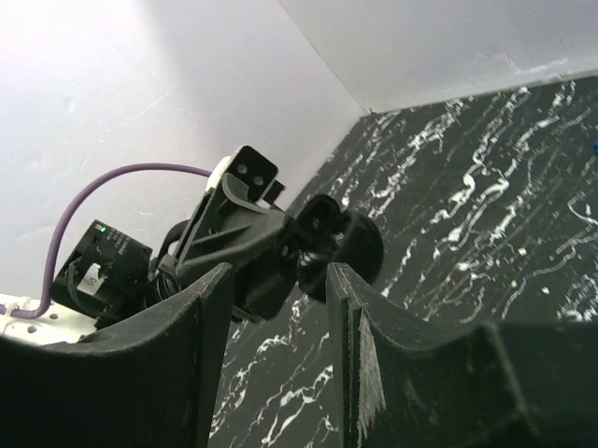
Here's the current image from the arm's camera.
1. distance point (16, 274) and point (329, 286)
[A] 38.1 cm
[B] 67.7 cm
[B] 67.7 cm
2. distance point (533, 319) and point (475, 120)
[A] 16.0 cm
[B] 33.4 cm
[B] 33.4 cm
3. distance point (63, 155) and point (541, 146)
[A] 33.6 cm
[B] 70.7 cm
[B] 70.7 cm
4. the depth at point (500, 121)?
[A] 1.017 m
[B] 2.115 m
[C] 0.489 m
[C] 0.489 m
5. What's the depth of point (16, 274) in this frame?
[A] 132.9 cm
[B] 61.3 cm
[B] 61.3 cm
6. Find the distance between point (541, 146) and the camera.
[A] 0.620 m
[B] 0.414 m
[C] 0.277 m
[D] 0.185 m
[B] 0.414 m
